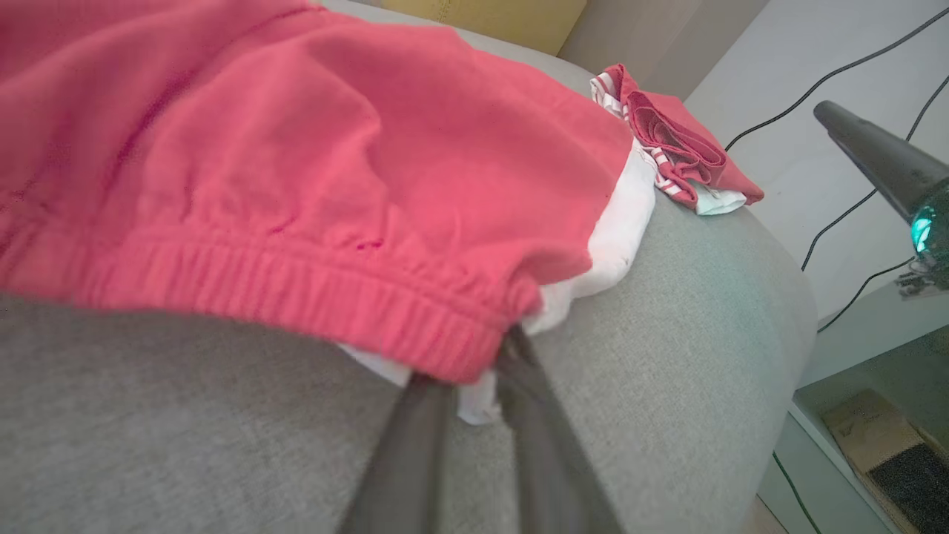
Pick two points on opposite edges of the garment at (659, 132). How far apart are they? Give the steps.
Actual size ≈ 18.7 cm
Edges: (605, 70), (728, 210)
Apparent size = √((728 − 605)² + (210 − 70)²) = 186 px
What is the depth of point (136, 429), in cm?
8.0
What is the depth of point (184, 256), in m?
0.074
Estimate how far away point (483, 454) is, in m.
0.116
